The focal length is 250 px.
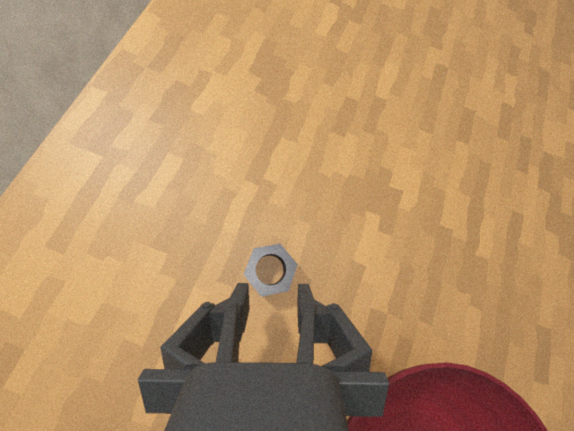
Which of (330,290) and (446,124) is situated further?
(446,124)

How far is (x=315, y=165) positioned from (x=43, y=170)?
0.788 feet

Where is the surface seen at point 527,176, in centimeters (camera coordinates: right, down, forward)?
(27.7, -4.5, 28.2)

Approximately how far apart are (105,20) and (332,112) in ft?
1.950

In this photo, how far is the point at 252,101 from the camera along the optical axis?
0.254m

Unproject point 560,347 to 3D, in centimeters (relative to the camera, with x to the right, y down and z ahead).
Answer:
(26.8, 12.8, 24.0)

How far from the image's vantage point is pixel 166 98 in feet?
0.791

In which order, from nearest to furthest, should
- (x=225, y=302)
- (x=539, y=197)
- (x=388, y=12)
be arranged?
(x=225, y=302)
(x=539, y=197)
(x=388, y=12)

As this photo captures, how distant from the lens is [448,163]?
271 millimetres

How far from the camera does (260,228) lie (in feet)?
0.737

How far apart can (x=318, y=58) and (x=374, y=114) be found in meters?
0.090

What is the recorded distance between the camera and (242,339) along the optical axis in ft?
0.660

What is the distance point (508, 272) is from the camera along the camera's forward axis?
0.821 ft

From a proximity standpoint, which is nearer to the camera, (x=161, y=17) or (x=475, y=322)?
(x=475, y=322)

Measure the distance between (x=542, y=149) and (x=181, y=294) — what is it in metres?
0.430

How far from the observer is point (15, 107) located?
0.433 meters

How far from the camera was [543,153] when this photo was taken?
0.964 feet
